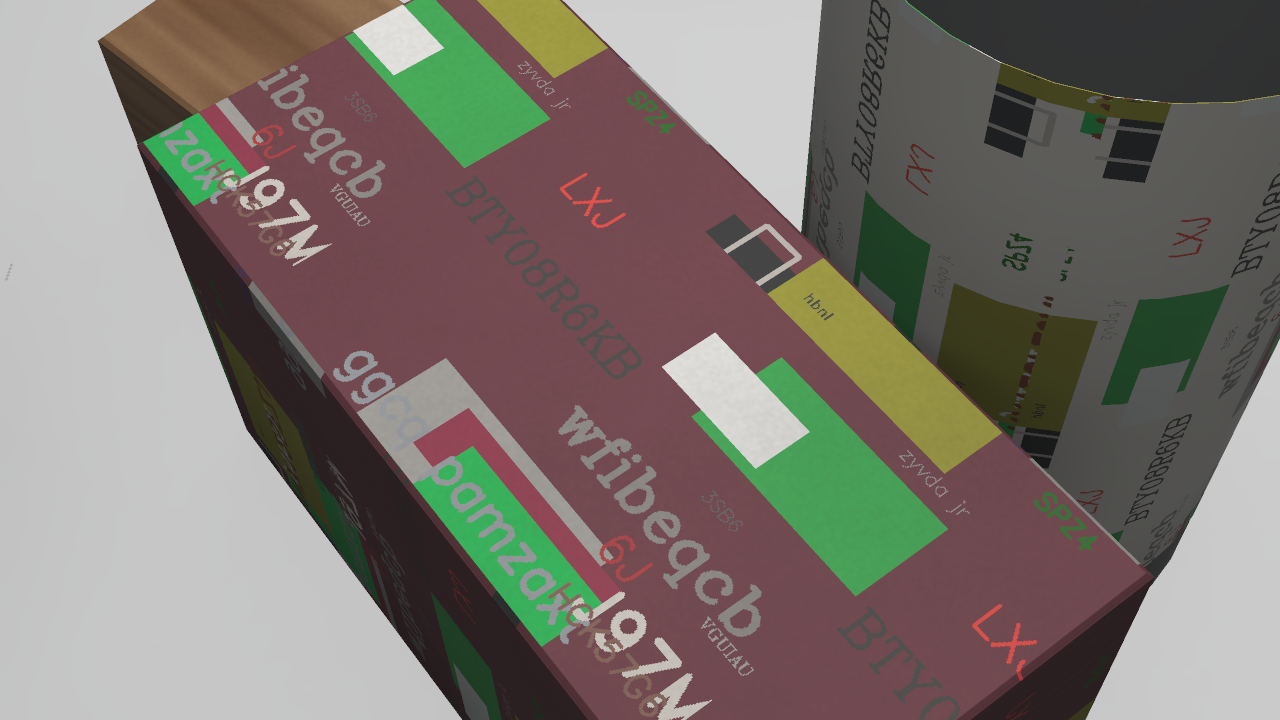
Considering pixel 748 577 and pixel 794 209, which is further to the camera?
pixel 794 209

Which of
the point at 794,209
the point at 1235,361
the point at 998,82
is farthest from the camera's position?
the point at 794,209

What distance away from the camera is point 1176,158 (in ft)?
0.619

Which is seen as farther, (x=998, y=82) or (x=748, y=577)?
(x=748, y=577)

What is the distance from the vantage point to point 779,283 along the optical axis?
0.234 metres

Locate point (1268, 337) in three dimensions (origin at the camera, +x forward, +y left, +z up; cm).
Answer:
(23.3, -8.2, 0.3)

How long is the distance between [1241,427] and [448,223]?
0.494 feet

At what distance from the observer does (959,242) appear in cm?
21.1

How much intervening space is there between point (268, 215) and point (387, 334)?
0.026 metres

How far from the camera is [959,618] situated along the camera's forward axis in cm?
20.7

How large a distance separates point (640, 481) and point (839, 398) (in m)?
0.027

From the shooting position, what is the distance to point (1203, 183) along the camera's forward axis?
0.630 feet

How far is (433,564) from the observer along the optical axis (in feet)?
0.758

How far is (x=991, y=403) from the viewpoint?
23.3cm

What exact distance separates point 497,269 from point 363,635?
0.084 m

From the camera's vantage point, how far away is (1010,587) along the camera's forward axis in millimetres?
209

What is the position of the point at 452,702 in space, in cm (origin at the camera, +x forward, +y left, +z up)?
(28.2, 2.9, -5.4)

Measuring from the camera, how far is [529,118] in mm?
250

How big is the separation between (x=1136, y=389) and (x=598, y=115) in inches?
3.22

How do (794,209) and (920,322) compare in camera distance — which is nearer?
(920,322)

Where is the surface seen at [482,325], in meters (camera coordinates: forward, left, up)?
(0.231, 0.020, 0.004)

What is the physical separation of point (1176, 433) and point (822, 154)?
6.1cm

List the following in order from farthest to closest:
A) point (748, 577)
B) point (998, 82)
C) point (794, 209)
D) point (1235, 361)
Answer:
point (794, 209)
point (1235, 361)
point (748, 577)
point (998, 82)
